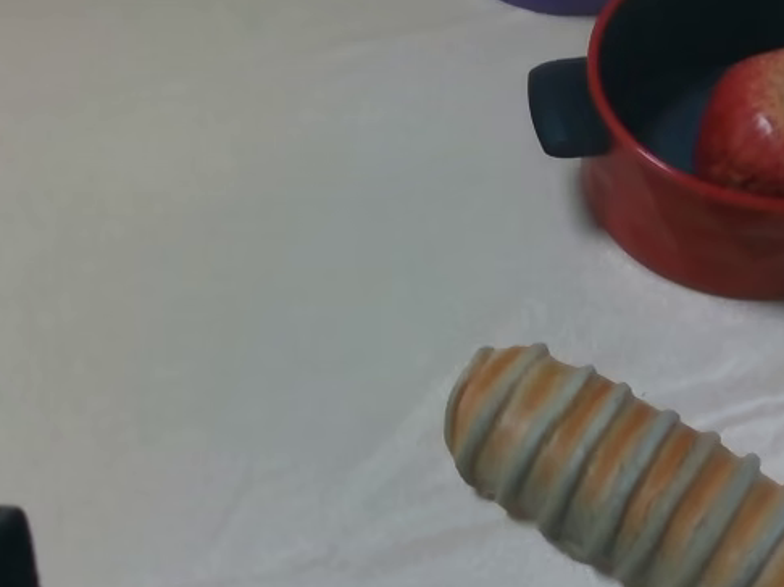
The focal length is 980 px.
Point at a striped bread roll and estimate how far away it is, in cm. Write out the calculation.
Pixel: (641, 495)
Edge pixels: (600, 569), (683, 425)
Apparent size = √((683 − 600)² + (569 − 425)²) = 166 px
Physical size ≈ 6.0 cm
Distance = focal length × physical size ÷ apparent size = 980 × 6.0 ÷ 166 = 35.4 cm
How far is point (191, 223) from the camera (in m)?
0.467
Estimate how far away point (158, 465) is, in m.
0.402
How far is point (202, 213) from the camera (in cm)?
47.0
